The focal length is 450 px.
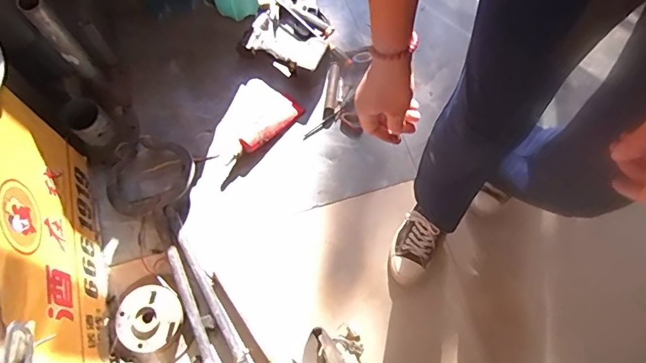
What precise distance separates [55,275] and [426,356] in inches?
30.65

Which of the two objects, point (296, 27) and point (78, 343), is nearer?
point (78, 343)

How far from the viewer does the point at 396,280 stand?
104.0 cm

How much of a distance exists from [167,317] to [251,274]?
20.0 cm

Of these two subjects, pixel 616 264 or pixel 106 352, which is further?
pixel 616 264

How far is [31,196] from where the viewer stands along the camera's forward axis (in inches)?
31.76

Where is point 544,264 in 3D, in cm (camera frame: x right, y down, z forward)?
(52.6, 19.6, 108.8)

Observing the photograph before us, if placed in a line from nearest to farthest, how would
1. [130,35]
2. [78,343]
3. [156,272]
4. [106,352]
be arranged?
[78,343]
[106,352]
[156,272]
[130,35]

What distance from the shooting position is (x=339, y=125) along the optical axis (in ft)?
3.972

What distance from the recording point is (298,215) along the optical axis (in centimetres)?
112.7

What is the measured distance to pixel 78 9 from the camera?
113.7 centimetres

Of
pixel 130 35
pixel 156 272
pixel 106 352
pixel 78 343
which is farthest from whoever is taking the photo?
pixel 130 35

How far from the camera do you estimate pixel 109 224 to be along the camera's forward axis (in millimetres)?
1058

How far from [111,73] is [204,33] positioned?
0.972 feet

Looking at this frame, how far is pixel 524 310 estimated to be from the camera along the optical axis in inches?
42.19

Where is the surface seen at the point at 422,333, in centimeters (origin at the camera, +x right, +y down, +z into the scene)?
(22.5, 34.3, 103.9)

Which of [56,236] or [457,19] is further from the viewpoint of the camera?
[457,19]

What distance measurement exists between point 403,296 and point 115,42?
1.022 meters

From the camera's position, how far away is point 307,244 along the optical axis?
109.6cm

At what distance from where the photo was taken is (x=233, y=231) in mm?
1096

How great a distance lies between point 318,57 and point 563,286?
844 mm

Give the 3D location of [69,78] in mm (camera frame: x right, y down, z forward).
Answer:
(-696, -282, 1224)

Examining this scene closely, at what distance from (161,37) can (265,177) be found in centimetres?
53.5
